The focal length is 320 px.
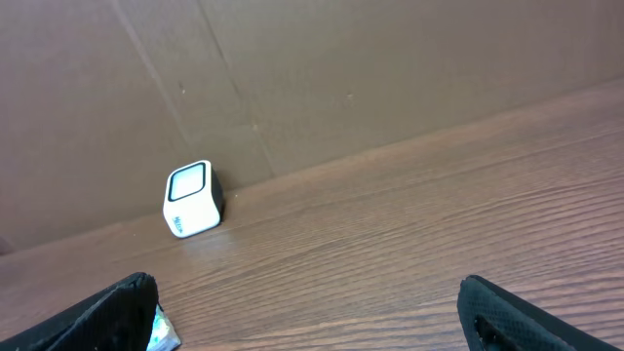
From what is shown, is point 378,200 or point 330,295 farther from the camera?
point 378,200

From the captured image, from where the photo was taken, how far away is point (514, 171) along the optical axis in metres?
0.42

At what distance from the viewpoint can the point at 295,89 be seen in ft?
1.92

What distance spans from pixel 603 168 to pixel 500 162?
0.352 feet

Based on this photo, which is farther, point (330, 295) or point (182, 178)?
point (182, 178)

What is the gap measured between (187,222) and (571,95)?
0.70 metres

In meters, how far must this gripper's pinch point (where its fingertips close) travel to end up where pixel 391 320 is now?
0.23

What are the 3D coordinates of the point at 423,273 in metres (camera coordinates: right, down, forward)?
(0.117, 0.101, 0.321)

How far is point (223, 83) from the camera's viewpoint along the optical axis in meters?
0.59

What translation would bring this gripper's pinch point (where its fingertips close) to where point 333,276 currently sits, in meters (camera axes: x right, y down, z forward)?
(0.028, 0.081, 0.265)

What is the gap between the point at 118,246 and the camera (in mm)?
623

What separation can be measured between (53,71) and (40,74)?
2.9 centimetres

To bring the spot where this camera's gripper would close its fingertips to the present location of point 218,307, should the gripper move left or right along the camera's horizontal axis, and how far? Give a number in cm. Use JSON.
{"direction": "left", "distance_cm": 10.8}

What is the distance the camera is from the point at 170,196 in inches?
22.19

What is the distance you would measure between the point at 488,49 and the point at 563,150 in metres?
0.21

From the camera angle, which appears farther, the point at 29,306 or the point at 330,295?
the point at 29,306

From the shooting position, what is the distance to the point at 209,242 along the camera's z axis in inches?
20.45

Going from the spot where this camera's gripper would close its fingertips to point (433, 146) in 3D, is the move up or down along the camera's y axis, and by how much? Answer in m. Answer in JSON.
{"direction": "up", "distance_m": 0.083}

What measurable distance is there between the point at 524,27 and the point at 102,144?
0.82 meters

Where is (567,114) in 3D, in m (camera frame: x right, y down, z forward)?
(0.412, -0.095, 0.498)

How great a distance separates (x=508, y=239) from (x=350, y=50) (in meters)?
0.39

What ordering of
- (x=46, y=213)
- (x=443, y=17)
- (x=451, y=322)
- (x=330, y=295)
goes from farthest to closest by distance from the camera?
(x=46, y=213) > (x=443, y=17) > (x=330, y=295) > (x=451, y=322)

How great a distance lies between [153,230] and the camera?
63.4cm

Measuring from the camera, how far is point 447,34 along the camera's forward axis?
0.53 m

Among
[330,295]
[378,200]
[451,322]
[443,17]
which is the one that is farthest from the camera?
[443,17]

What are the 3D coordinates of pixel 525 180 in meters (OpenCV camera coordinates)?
(0.272, 0.008, 0.395)

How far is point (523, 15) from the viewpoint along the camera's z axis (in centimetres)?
50.5
